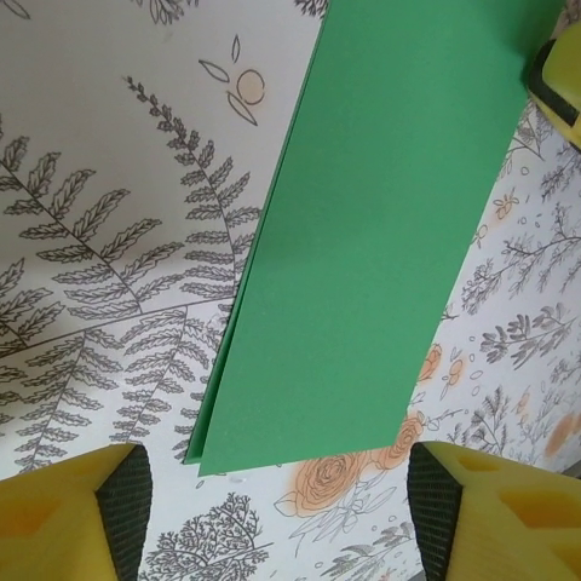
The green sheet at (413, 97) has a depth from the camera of 0.136 m.
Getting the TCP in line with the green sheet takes 0.039 m right and 0.063 m up.
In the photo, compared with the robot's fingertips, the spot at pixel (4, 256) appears higher.
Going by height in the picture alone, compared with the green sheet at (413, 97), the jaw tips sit lower.
